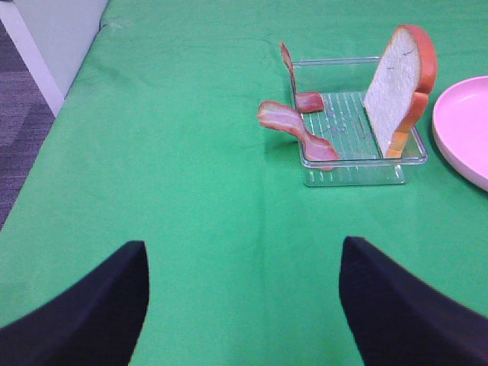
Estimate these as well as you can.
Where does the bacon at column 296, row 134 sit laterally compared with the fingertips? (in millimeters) Right 65 mm
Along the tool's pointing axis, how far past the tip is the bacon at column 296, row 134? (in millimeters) 301 mm
